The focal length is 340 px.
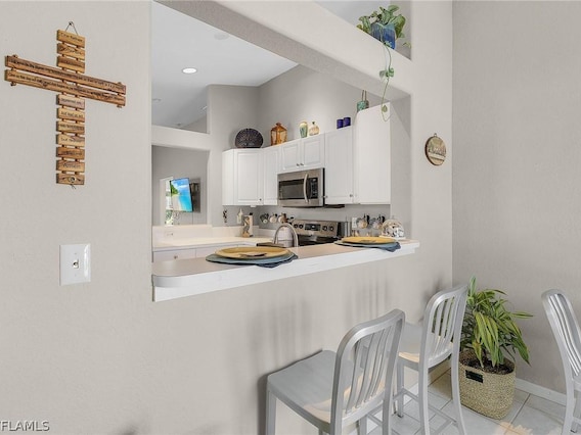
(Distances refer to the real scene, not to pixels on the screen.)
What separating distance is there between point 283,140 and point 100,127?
3.42 meters

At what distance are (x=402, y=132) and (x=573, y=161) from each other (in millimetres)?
1114

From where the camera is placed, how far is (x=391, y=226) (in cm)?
216

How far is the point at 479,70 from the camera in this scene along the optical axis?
2.56 metres

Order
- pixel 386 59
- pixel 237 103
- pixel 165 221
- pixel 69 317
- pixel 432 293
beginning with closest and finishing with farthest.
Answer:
pixel 69 317, pixel 386 59, pixel 432 293, pixel 237 103, pixel 165 221

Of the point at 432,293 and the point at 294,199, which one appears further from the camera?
the point at 294,199

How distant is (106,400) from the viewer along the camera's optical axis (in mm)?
1087

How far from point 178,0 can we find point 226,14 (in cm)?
19

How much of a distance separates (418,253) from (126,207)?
1945 millimetres

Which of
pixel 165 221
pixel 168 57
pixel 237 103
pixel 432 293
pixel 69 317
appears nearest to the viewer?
pixel 69 317

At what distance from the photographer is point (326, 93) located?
3.92m

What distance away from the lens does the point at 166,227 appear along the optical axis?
4.58 metres

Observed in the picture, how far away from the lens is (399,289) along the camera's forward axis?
87.5 inches

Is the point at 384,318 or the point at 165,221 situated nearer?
the point at 384,318

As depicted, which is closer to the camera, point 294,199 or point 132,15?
point 132,15

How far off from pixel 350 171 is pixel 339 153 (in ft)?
0.81

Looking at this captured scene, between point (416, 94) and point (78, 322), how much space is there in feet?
7.55

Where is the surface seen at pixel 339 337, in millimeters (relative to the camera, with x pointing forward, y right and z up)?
(1864, 273, -670)

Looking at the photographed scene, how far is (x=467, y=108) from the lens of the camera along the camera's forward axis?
8.56 ft

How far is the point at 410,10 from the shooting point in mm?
2244

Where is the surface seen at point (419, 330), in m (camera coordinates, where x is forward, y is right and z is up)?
(1.96, 0.77, -0.67)

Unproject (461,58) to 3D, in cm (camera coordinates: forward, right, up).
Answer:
(264, 138, 128)

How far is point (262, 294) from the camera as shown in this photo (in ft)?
4.91
